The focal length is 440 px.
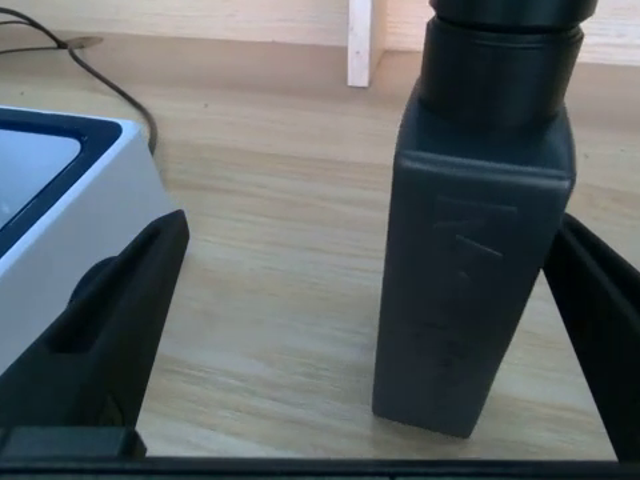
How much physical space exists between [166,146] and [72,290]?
0.183 m

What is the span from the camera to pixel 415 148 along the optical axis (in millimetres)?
87

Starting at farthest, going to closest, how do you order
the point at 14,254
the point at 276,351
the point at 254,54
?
the point at 254,54 > the point at 276,351 > the point at 14,254

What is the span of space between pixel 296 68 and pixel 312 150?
154 mm

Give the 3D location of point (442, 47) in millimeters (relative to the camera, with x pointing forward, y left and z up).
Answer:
(85, -24, 38)

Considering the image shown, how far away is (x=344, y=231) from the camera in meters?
0.238

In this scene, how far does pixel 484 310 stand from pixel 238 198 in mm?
185

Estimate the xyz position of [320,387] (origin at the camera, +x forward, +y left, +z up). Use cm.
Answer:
(17.0, 0.0, -5.8)

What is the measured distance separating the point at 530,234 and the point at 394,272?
0.106ft

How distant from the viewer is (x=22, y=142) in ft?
0.591

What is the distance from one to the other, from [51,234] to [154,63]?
35.4 cm

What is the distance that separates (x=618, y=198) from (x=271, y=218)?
0.665ft

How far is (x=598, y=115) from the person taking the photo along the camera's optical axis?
317 mm

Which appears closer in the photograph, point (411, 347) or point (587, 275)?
point (587, 275)

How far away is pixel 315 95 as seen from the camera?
0.372 m

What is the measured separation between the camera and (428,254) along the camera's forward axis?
9.8 cm

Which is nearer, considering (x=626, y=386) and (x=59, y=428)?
(x=59, y=428)

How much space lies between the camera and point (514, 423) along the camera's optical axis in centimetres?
15.7

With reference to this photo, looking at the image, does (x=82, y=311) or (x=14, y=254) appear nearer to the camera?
(x=82, y=311)

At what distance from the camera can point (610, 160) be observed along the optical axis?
0.276 meters

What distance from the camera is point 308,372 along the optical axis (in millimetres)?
175

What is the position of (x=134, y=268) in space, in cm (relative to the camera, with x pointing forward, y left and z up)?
(9.9, 4.2, -0.7)

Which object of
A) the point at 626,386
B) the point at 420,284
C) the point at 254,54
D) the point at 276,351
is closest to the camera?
the point at 626,386
